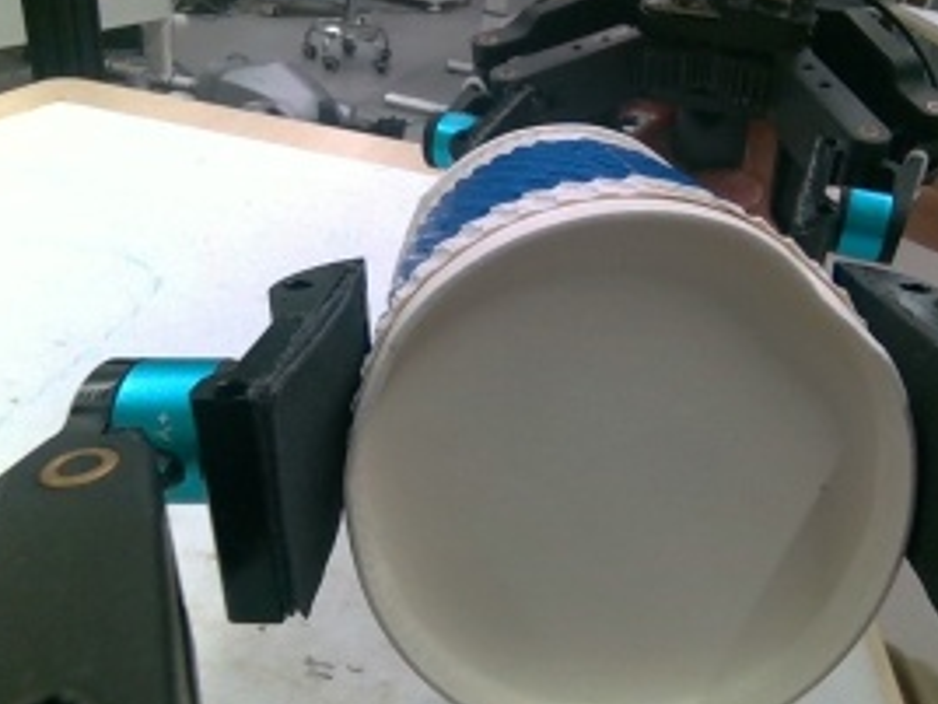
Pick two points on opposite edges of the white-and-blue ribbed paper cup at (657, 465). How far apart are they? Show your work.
Actual size ≈ 6.0 cm
Edge pixels: (348, 465), (911, 465)
Size in the image = 911 − 348 = 563 px
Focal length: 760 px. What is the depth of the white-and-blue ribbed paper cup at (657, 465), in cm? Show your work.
Distance = focal length × actual size ÷ size in the image = 760 × 6.0 ÷ 563 = 8.1 cm
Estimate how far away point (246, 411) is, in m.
0.072
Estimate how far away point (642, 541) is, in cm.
8.3
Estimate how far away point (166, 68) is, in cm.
253.9
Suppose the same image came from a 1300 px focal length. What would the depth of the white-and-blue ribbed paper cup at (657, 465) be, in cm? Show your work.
Distance = focal length × actual size ÷ size in the image = 1300 × 6.0 ÷ 563 = 13.9 cm
